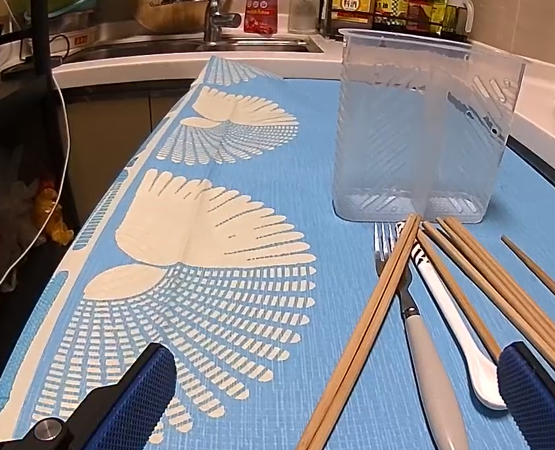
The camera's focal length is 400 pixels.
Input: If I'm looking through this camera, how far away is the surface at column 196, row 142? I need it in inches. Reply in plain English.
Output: The estimated depth of the surface at column 196, row 142 from the camera is 17.6 in.
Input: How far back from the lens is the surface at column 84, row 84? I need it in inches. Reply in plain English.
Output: The surface at column 84, row 84 lies at roughly 28.1 in from the camera.
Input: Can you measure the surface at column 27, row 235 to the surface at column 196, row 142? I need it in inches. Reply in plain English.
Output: The surface at column 27, row 235 and the surface at column 196, row 142 are 22.9 in apart.
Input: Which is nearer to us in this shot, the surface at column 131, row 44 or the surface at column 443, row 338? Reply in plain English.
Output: Between the surface at column 443, row 338 and the surface at column 131, row 44, the nearer to the camera turns out to be the surface at column 443, row 338.
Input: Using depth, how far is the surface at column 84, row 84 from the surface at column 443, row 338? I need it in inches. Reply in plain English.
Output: distance from the surface at column 84, row 84 to the surface at column 443, row 338 is roughly 30.8 in
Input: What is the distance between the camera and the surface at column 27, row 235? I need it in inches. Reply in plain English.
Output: Seen from the camera, the surface at column 27, row 235 lies at a depth of 30.4 in.
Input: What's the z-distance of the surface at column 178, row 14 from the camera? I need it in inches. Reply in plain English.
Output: The surface at column 178, row 14 lies at roughly 42.3 in from the camera.
